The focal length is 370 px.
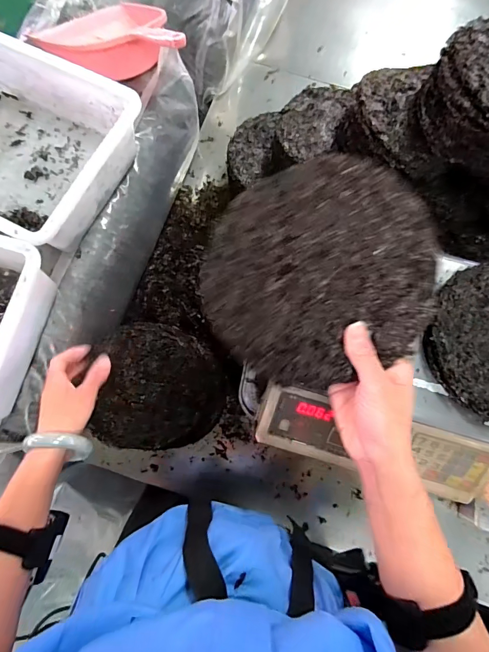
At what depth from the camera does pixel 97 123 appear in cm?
65.8

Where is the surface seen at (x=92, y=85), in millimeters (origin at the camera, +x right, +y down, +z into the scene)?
(-241, -380, 587)

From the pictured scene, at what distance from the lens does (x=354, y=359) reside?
1.038 ft

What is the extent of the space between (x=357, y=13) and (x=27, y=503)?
128.4 centimetres

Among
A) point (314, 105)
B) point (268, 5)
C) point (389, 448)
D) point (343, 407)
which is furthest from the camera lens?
point (268, 5)

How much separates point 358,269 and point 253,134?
0.572 meters

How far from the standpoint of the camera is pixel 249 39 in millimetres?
907

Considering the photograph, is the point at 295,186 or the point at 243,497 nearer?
the point at 295,186

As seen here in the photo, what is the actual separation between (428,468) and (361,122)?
53.2cm

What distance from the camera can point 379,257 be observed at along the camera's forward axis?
31.6cm

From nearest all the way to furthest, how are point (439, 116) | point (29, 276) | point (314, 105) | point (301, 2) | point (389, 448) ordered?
point (389, 448), point (29, 276), point (439, 116), point (314, 105), point (301, 2)

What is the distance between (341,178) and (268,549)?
0.386 metres

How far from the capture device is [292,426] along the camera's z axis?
54.3 cm

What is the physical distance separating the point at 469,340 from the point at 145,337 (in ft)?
1.552

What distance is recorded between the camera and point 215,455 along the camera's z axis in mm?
723

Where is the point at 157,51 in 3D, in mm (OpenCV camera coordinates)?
(-163, -516, 696)

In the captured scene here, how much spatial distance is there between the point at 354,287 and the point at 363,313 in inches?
0.94

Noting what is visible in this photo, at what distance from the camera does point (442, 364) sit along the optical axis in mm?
464

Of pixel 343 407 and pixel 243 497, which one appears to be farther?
pixel 243 497

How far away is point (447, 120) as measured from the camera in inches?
21.37

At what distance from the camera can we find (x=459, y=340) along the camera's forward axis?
47.2 centimetres

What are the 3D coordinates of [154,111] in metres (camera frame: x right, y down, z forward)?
(-0.171, -0.406, 0.703)

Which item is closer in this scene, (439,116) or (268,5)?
(439,116)
